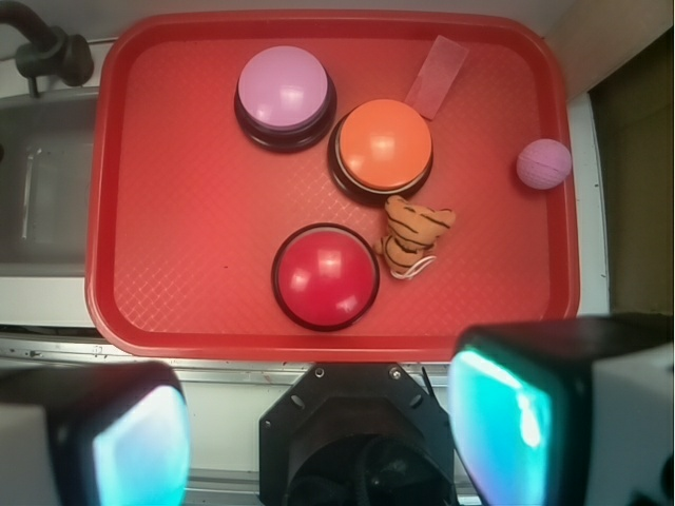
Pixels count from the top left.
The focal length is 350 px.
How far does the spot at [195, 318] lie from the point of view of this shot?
29.5 centimetres

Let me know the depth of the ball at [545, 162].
27.3 centimetres

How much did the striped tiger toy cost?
Can't tell from the photo

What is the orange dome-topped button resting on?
The red tray

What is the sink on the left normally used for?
Washing things

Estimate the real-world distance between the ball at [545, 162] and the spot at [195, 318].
31.8 centimetres

